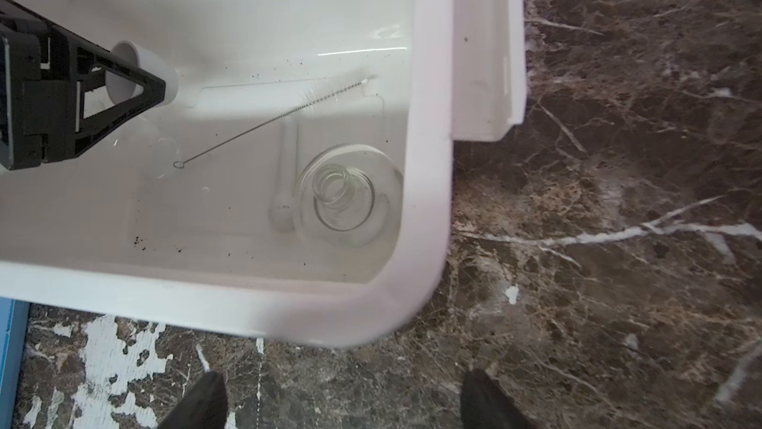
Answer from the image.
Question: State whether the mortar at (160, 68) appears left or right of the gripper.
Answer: Left.

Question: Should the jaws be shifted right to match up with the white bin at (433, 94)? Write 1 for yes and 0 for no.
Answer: 1

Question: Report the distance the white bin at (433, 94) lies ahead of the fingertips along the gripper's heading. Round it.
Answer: 5 centimeters.

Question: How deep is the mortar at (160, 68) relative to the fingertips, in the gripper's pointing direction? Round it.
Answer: 21 centimeters.

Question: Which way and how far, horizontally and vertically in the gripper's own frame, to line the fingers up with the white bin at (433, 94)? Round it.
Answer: Right 3 centimeters, up 6 centimeters.

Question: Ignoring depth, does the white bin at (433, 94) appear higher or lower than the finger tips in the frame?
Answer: Higher.

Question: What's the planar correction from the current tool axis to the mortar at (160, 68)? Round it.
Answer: Left 13 centimeters, up 4 centimeters.

